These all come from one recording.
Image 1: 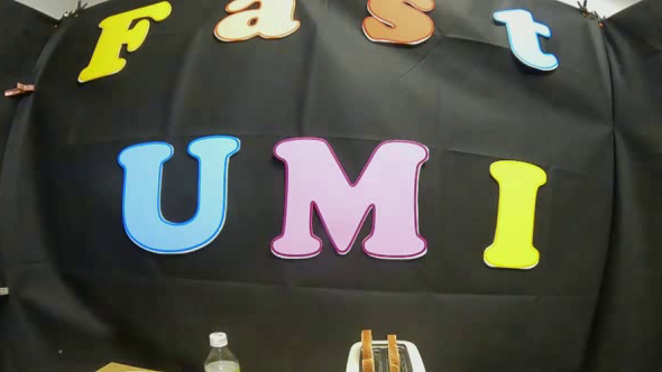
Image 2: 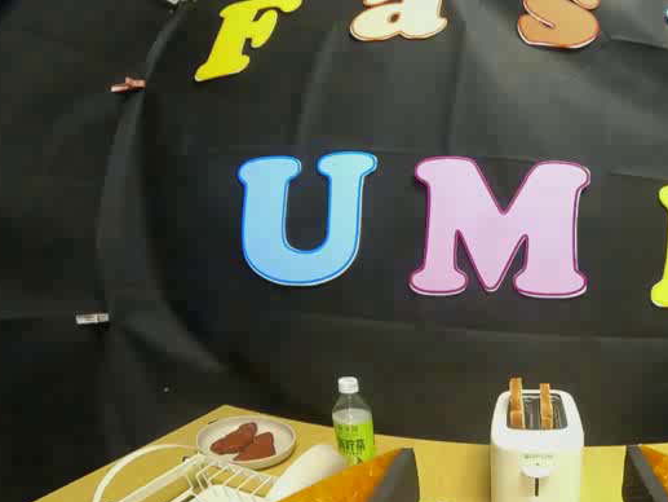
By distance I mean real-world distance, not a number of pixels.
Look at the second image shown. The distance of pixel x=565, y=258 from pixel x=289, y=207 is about 58.8 cm.
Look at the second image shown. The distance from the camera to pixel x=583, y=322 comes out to 69.5 cm.
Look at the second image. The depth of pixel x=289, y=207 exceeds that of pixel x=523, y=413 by 44.0 cm.
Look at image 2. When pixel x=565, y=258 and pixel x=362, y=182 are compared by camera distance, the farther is pixel x=362, y=182.
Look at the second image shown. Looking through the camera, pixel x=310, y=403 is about 90.9 cm away.
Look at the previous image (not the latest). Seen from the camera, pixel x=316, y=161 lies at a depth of 83.1 cm.
